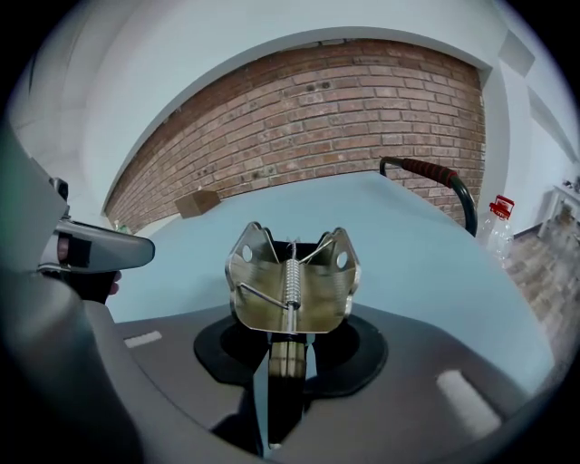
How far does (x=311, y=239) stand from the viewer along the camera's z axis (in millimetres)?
244

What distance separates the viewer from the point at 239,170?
0.723 metres

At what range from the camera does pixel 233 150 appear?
2.185ft

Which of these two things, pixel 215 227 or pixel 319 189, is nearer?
pixel 215 227

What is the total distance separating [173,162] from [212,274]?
3.442ft

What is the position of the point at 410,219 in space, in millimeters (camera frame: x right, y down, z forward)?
(231, -19, 212)

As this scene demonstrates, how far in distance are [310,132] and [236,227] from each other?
55.1cm

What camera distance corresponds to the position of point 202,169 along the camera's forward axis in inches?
29.49

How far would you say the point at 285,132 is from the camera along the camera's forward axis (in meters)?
0.582

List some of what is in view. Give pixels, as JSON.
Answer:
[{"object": "red grip", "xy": [434, 172]}, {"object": "shiny metal spring clip", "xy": [292, 276]}]

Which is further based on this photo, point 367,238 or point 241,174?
point 241,174

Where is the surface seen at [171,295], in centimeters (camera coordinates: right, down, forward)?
(-22.2, 12.4, 19.1)

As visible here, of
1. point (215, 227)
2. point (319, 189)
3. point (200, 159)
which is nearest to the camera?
point (215, 227)

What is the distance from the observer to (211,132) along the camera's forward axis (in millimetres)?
622

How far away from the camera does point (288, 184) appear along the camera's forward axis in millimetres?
690

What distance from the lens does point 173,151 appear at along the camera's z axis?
0.707m

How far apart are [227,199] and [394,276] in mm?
819

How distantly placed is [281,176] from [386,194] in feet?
1.717
